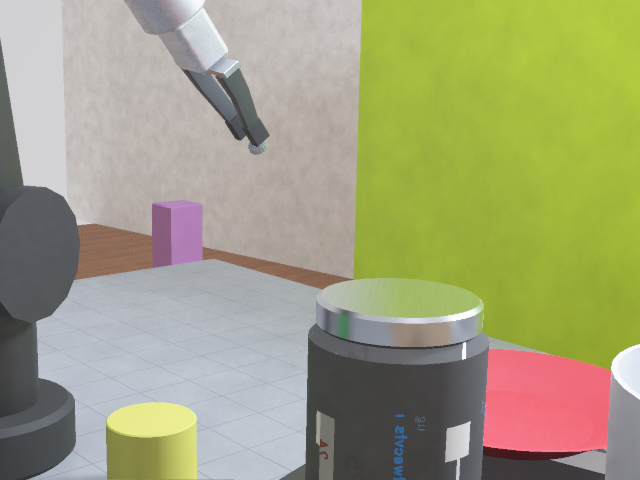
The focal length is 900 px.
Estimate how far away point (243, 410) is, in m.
0.651
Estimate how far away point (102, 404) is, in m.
0.657
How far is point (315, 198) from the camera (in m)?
4.094
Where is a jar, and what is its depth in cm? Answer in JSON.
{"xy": [396, 382], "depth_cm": 40.4}
